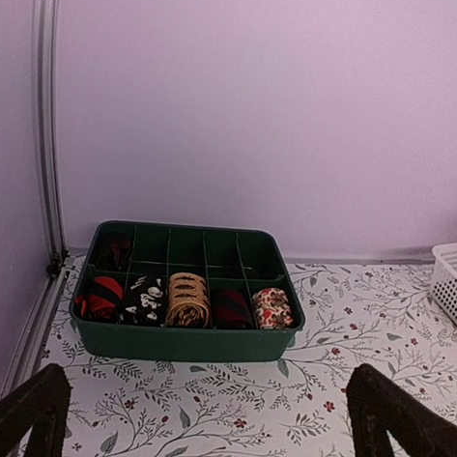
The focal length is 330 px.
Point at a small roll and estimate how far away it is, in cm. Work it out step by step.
Location: (187, 295)
Edge pixels: (169, 299), (208, 299)
Apparent span = 208 − 169 = 39 px
Real span ≈ 5.1 cm
Distance = focal length × real span ÷ apparent span = 330 × 5.1 ÷ 39 = 43.2 cm
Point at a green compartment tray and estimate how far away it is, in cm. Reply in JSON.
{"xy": [237, 253], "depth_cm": 55.6}
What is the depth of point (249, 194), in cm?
61.1
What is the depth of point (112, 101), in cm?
49.9
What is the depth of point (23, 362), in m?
0.397
